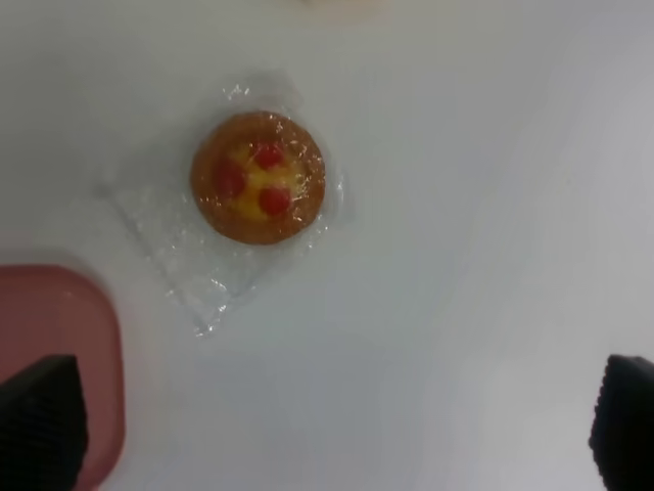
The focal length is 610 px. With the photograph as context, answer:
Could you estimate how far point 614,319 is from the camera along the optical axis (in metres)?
0.360

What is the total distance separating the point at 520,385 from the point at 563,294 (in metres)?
0.058

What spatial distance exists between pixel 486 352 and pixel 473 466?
65mm

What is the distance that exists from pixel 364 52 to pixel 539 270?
0.535 ft

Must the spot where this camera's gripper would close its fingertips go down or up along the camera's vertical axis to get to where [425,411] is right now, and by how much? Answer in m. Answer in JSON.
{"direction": "down", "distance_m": 0.062}

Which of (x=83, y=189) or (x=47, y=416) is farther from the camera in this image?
(x=83, y=189)

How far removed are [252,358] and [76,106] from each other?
0.176 meters

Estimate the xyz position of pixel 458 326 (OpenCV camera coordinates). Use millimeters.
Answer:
(77, 45, 357)

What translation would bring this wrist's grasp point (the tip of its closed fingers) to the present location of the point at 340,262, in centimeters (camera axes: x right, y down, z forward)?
(0.5, -2.3, 23.7)

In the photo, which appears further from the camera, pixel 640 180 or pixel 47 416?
pixel 640 180

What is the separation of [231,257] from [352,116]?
0.355 ft

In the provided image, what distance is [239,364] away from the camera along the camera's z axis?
0.352m

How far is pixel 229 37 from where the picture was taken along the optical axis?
0.361 metres

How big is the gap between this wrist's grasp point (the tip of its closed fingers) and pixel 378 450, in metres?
0.249

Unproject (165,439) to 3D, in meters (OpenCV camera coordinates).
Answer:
(-0.090, 0.107, 0.349)

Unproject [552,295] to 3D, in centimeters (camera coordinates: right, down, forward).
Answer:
(13.2, 2.6, 36.0)

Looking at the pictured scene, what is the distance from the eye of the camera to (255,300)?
354 mm

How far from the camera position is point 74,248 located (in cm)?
35.2

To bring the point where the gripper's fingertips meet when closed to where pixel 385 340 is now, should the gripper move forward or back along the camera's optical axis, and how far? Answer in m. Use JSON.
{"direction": "forward", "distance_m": 0.236}

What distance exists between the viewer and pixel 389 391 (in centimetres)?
35.5

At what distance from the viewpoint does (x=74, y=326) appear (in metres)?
0.348

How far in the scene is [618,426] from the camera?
112 millimetres

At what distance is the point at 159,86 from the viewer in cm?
35.9

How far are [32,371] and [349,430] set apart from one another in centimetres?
26.7
